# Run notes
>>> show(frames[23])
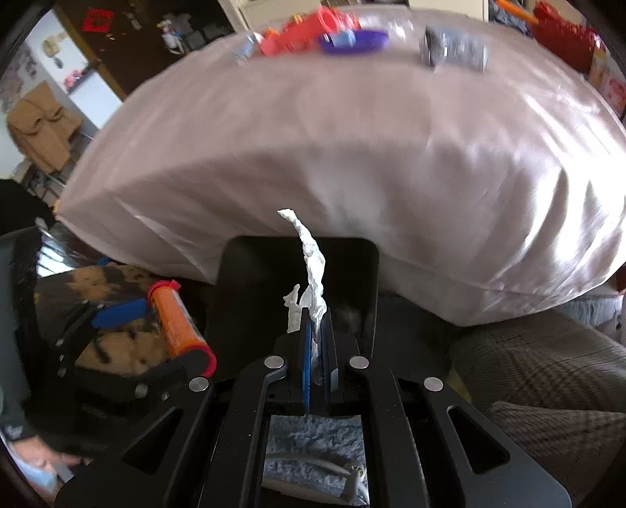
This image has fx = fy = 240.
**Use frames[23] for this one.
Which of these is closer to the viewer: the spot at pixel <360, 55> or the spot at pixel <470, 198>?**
the spot at pixel <470, 198>

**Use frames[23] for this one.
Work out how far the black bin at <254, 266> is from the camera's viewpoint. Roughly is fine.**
about 28 cm

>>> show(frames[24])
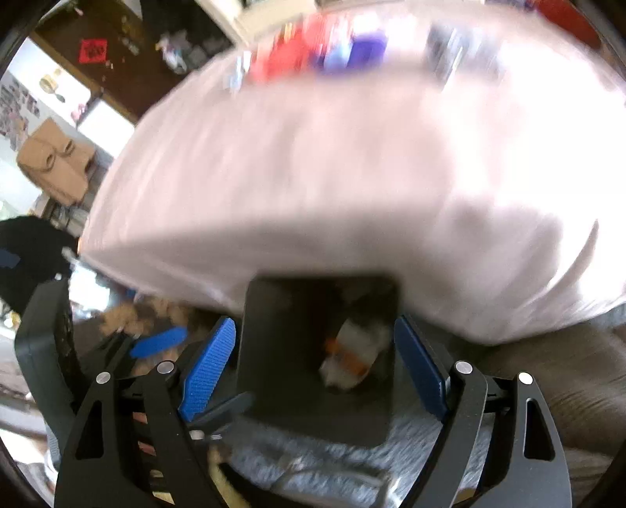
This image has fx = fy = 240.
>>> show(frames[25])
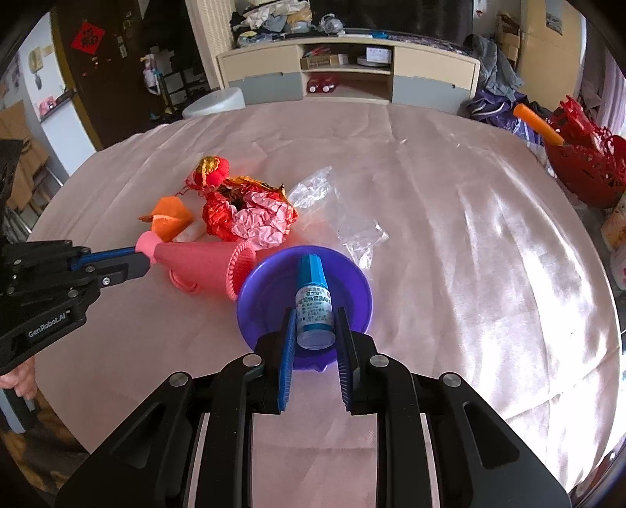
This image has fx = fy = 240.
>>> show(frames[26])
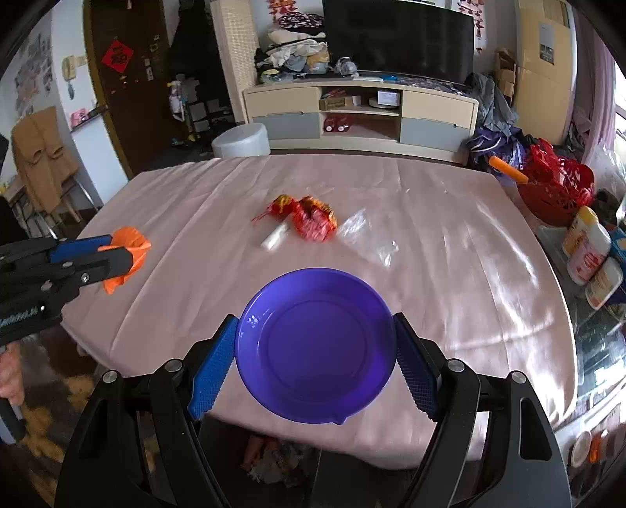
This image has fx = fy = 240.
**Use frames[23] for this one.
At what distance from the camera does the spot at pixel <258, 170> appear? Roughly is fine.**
about 16 cm

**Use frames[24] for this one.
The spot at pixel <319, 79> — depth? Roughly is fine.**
about 17 cm

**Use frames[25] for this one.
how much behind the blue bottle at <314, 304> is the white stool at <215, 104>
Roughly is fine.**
about 80 cm

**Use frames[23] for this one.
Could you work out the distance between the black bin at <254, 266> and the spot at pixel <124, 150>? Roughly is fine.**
about 24 cm

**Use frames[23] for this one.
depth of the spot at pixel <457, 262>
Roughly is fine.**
about 20 cm

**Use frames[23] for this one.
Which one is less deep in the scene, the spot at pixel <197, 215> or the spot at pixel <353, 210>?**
the spot at pixel <353, 210>

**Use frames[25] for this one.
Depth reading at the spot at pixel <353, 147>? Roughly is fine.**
about 25 cm

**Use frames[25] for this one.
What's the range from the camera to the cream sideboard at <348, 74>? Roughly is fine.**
about 120 cm

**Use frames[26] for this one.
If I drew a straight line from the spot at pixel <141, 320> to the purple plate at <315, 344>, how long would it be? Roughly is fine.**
about 27 cm

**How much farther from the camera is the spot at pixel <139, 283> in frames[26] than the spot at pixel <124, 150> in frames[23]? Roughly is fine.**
8 cm

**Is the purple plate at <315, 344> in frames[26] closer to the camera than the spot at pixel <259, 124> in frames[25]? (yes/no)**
yes

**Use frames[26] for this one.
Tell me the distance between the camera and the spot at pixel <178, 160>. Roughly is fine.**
about 175 cm

